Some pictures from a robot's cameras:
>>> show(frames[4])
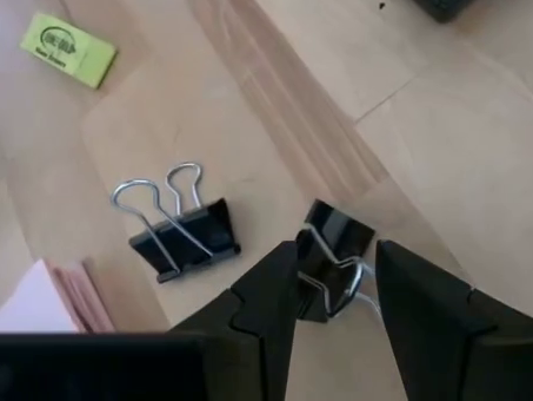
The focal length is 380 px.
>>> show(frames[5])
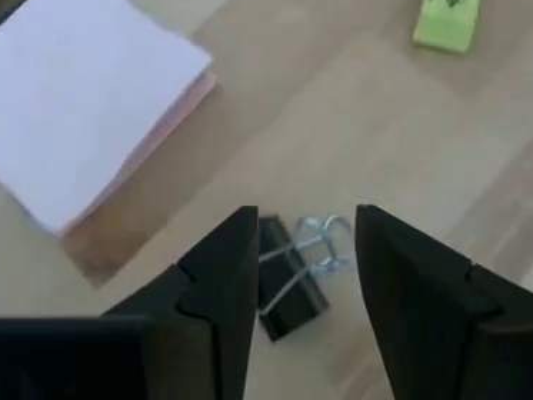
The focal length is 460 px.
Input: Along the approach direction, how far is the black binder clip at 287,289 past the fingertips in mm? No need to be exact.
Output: 25
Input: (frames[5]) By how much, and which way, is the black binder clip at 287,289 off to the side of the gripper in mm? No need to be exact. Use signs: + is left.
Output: 2
